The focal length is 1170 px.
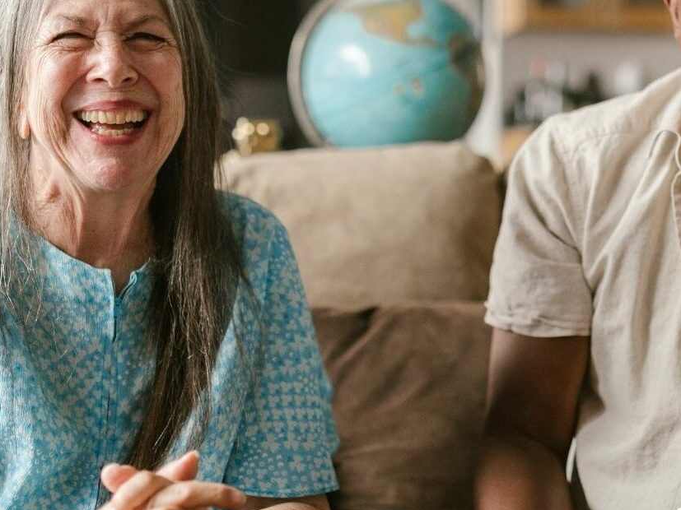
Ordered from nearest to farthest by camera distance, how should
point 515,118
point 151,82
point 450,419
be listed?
point 151,82 < point 450,419 < point 515,118

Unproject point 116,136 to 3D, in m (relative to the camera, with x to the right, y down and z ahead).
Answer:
(-0.23, -0.12, 1.24)

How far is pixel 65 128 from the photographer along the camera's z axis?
4.12ft

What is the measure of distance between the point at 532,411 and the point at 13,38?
72 cm

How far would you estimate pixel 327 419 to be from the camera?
1.41 m

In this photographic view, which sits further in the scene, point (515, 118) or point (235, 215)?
point (515, 118)

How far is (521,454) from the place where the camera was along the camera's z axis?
1.36 meters

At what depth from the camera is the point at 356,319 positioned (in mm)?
1676

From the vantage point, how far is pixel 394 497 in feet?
5.09

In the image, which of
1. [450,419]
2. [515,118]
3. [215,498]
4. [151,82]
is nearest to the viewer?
[215,498]

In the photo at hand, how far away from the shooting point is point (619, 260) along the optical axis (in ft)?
4.44

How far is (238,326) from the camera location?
1322 mm

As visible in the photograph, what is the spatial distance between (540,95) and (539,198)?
4025 millimetres

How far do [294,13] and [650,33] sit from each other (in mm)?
2089

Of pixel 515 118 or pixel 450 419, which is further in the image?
pixel 515 118

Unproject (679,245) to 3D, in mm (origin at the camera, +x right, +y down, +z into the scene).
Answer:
(388, -11, 1324)

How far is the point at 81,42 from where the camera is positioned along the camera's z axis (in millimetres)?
1257

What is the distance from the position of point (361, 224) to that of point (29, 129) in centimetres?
64

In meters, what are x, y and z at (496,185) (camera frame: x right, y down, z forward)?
(0.25, -0.11, 1.87)

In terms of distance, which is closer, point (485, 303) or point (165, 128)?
point (165, 128)

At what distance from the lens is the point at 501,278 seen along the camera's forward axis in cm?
140

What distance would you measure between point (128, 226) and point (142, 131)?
0.12 meters

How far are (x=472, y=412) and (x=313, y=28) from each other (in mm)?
889
